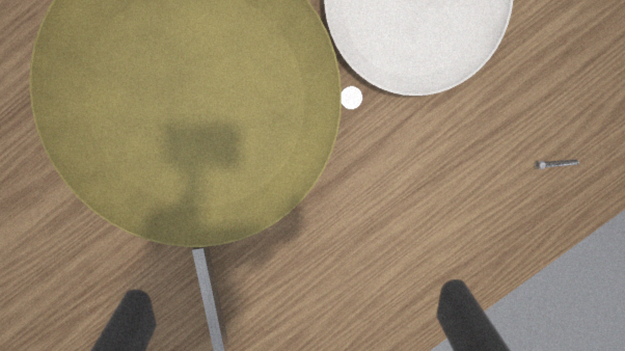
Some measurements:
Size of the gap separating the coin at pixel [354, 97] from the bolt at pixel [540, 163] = 18.7 cm
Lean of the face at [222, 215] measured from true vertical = 53°
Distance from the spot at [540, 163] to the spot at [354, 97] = 19.6 cm
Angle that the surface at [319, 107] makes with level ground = 38°
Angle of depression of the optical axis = 80°
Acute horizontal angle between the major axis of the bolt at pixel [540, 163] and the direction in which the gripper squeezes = 3°
